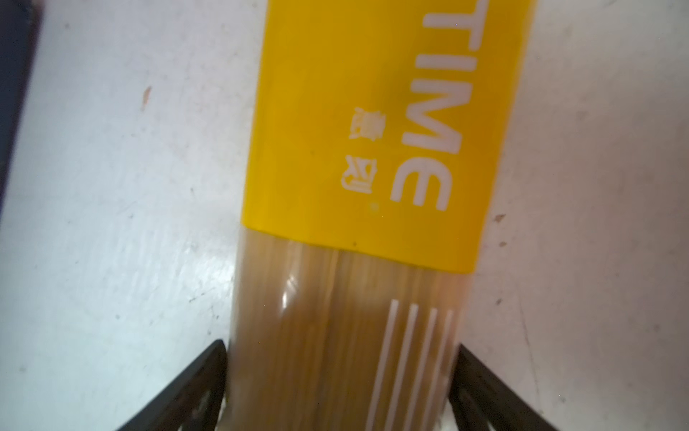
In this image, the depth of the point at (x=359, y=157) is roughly 2.6 inches.
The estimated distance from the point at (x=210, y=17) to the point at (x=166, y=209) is 2.8 inches.
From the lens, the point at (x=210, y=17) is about 3.6 inches away.
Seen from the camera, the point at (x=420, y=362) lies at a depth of 2.7 inches.
